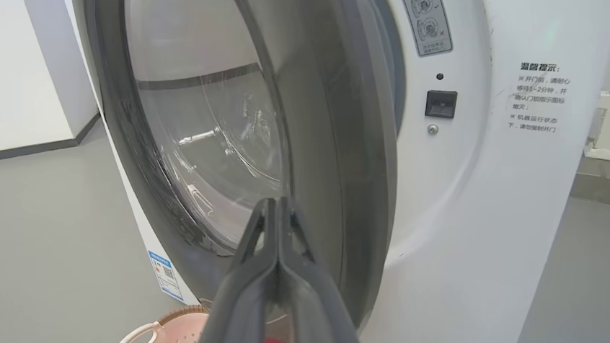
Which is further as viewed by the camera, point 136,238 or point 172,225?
point 136,238

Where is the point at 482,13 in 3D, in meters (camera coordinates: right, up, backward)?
(0.115, 0.103, -0.233)

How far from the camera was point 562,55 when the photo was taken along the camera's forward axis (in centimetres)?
22.1

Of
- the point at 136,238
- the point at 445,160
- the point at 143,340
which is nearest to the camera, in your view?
the point at 445,160

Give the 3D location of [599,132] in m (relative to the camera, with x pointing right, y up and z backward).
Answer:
(0.686, 0.093, -0.876)

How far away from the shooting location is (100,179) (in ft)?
3.706

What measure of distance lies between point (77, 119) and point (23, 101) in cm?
19.8

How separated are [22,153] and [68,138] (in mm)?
224

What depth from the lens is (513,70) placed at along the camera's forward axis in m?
0.236

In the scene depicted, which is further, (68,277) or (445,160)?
(68,277)

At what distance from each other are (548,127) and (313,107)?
0.611 feet

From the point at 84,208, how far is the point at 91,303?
398 mm

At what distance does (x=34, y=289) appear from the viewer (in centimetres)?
71.4

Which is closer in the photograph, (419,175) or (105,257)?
(419,175)

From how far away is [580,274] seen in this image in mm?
700

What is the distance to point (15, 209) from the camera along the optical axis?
0.999m

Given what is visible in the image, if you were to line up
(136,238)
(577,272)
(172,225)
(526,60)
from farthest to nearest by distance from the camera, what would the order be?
(136,238)
(577,272)
(172,225)
(526,60)

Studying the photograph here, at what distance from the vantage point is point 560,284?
68.4 cm

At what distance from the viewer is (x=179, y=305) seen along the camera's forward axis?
26.55 inches

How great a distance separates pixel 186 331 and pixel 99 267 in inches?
15.38

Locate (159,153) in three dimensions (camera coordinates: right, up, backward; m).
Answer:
(-0.190, 0.024, -0.444)

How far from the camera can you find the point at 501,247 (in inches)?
11.69

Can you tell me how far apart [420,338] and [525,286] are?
0.129 meters
